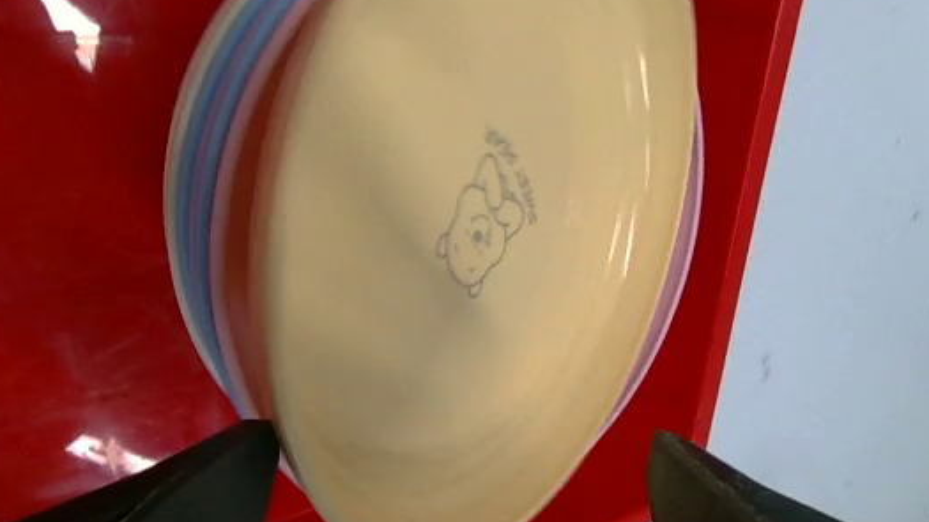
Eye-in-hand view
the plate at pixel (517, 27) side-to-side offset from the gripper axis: right 14 mm
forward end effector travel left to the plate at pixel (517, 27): 104 mm
